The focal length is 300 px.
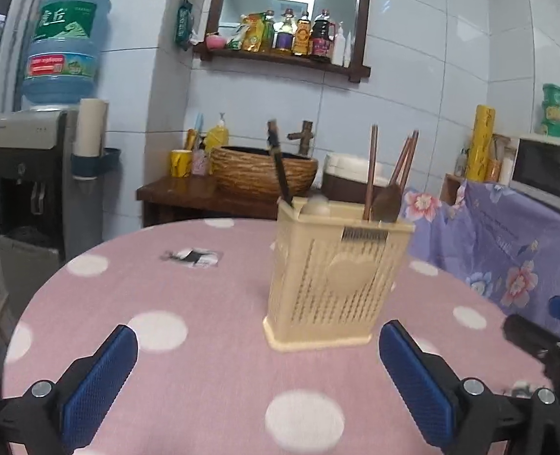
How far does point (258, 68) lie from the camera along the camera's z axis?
1.202m

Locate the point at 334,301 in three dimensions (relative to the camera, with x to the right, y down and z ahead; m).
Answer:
(0.059, 0.079, 0.312)

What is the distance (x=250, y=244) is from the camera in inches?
23.81

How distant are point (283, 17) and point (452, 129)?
96.0 centimetres

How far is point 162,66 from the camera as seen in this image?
0.893 m

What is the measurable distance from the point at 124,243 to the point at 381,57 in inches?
51.67

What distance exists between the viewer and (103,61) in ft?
2.634

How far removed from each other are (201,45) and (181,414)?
1.322 m

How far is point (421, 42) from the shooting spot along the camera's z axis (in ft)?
3.751

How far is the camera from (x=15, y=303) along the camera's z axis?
0.765 metres

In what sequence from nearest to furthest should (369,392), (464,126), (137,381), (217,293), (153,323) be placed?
(137,381)
(369,392)
(153,323)
(217,293)
(464,126)

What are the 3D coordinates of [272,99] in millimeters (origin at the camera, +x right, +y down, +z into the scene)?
(-27, -566, 1248)

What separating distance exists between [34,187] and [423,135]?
5.226 ft

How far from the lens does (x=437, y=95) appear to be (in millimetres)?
1229

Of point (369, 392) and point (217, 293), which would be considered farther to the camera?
point (217, 293)

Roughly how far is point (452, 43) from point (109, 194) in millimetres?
1724

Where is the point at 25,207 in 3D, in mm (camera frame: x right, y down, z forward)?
(-803, -73, 698)

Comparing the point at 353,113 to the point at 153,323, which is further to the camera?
the point at 353,113

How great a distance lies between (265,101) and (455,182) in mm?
978

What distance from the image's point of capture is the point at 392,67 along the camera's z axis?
1.195 meters

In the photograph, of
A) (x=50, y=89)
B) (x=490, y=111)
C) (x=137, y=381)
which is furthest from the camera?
(x=490, y=111)

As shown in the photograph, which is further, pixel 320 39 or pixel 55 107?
pixel 320 39

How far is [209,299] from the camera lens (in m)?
0.389
